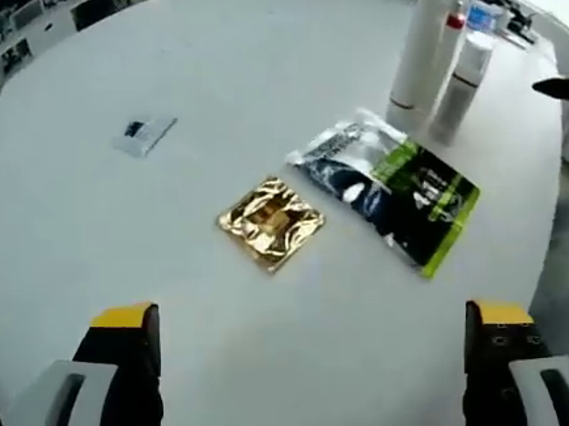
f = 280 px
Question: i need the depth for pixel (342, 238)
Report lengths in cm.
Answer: 20.5 centimetres

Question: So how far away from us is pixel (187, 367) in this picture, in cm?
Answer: 15.5 centimetres

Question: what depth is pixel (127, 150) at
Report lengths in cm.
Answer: 25.7 centimetres

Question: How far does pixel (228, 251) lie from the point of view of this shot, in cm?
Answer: 20.1 centimetres

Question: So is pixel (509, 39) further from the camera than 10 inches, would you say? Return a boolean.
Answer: True

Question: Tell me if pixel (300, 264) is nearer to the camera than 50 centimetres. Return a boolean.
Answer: True

